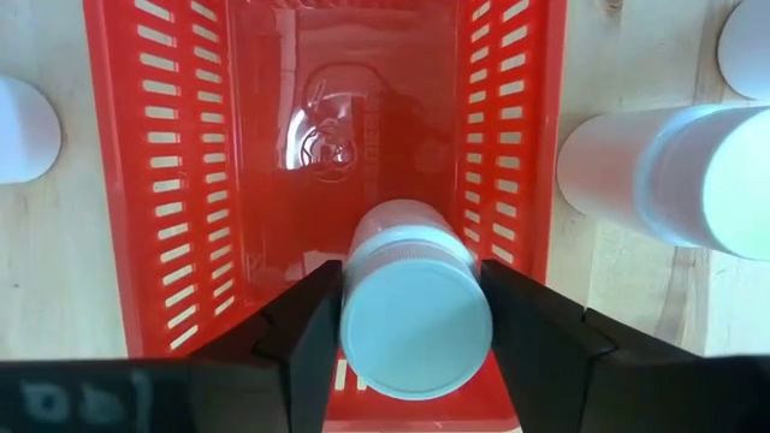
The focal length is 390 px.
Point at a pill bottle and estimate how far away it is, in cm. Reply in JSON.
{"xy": [413, 300], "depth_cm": 8.6}
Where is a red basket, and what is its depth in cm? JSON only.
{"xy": [181, 181], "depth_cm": 12.3}
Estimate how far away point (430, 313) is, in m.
0.087
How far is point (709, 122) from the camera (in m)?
0.094
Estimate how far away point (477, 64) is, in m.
0.139
